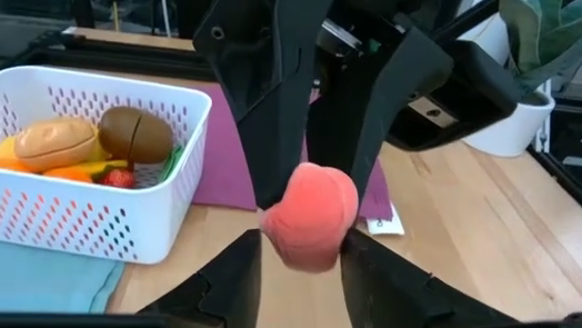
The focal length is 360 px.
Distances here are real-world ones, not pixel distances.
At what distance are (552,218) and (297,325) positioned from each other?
322 millimetres

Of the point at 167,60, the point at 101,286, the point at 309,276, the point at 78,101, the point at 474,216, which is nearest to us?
the point at 101,286

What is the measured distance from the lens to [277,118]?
111 mm

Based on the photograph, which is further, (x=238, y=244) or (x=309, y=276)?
(x=309, y=276)

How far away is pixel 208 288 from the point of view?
0.066m

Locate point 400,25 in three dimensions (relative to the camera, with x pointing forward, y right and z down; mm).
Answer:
(147, 43, -55)

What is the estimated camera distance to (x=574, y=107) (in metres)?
0.618

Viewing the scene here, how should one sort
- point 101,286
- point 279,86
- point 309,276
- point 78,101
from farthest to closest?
1. point 78,101
2. point 309,276
3. point 101,286
4. point 279,86

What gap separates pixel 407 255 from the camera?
0.322m

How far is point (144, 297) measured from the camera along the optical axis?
0.246 meters

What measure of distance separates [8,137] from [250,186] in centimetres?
21.9

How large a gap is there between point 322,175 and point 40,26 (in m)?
3.437

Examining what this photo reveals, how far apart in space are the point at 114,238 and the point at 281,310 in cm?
13.0

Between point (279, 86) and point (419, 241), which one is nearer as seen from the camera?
point (279, 86)

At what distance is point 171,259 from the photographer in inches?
10.88

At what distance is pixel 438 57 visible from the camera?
14.2 cm

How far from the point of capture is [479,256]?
0.336 metres

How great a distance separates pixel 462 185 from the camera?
1.399ft

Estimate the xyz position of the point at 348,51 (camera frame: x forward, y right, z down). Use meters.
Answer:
(0.156, 0.024, -0.047)

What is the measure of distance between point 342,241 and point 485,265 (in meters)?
0.287

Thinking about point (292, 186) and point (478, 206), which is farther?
point (478, 206)

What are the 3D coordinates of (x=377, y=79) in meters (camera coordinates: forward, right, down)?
(0.136, 0.031, -0.031)

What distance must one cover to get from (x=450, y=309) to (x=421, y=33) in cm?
11.1
